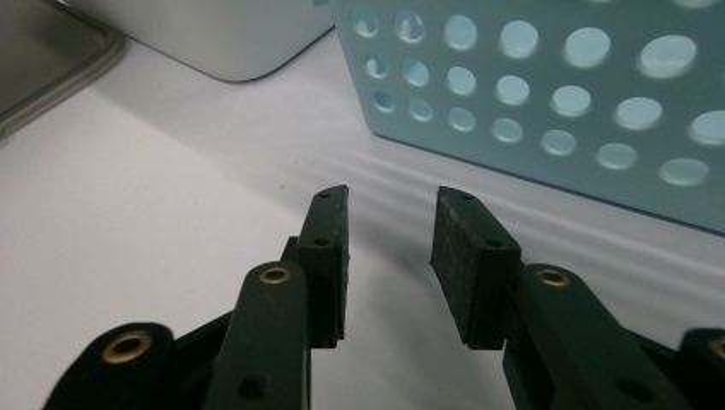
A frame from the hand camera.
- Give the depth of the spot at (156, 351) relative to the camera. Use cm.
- Somewhere near 5.6 centimeters.
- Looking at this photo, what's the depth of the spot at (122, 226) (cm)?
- 16.0 centimeters, roughly.
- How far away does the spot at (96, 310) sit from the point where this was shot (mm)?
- About 138 millimeters from the camera.
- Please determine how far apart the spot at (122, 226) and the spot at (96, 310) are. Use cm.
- roughly 3.8 centimeters
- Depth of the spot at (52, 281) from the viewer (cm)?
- About 15.0 centimeters.
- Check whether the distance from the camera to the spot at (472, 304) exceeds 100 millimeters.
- nope
